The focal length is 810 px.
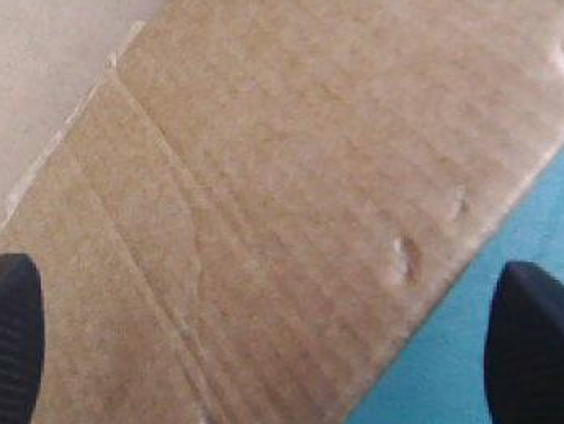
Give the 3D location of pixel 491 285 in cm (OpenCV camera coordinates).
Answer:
(5.8, 2.0, 23.4)

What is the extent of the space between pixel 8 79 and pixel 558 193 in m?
0.159

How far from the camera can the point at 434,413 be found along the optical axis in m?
0.244

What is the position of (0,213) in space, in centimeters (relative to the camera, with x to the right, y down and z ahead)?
(-8.3, 0.0, 23.9)

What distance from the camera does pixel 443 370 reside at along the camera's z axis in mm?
241

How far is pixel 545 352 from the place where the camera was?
0.343ft

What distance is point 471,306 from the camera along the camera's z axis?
23.6 cm

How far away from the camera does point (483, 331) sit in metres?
0.237

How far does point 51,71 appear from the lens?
230 mm

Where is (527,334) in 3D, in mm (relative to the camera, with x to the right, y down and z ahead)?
(32, 16, 110)

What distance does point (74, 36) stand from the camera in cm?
22.7

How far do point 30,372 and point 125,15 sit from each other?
132 millimetres

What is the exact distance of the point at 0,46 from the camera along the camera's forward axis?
0.229 metres

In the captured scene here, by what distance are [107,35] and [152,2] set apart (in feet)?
0.054

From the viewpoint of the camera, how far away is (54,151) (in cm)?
22.5
